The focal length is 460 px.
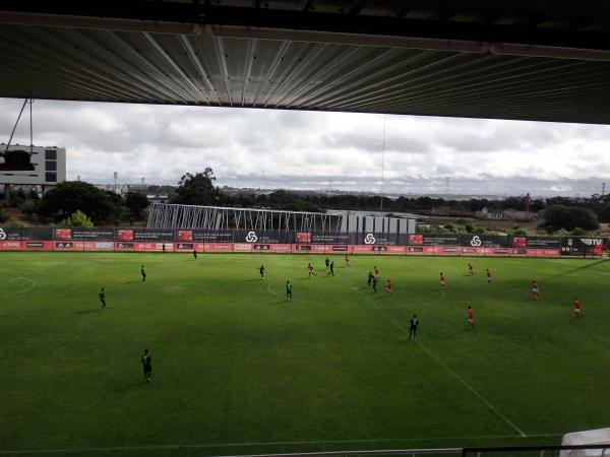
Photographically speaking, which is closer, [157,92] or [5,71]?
[5,71]

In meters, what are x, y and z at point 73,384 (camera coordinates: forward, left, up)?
(16.48, 8.24, -5.56)

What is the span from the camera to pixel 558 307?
3109 centimetres

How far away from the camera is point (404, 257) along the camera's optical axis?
5644 centimetres

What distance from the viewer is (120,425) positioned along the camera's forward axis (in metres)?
13.7

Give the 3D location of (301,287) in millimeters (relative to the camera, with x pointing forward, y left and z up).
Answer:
(35156, 270, -4517)

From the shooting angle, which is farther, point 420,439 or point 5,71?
point 5,71

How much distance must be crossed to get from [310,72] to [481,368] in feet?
46.8

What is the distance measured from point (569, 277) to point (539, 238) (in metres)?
17.8

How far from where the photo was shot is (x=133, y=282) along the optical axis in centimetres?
3594

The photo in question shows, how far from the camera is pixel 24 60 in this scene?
18.5 m

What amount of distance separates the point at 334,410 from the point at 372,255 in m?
43.2

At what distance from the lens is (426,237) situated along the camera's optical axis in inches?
2340

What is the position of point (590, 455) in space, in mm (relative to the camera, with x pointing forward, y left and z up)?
(8000, -4928, -3927)

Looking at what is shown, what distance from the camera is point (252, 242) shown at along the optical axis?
5622 cm

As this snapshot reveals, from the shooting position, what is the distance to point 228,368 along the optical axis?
723 inches

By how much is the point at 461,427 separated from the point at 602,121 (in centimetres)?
2849

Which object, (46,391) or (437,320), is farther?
(437,320)

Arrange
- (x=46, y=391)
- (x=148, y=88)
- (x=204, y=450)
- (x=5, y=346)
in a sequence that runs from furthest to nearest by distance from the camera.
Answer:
(x=148, y=88) > (x=5, y=346) > (x=46, y=391) > (x=204, y=450)

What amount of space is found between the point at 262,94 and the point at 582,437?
21.9m

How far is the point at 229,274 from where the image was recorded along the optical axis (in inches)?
1592

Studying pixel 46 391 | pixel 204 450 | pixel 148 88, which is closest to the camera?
pixel 204 450

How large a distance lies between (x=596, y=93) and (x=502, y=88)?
5004mm
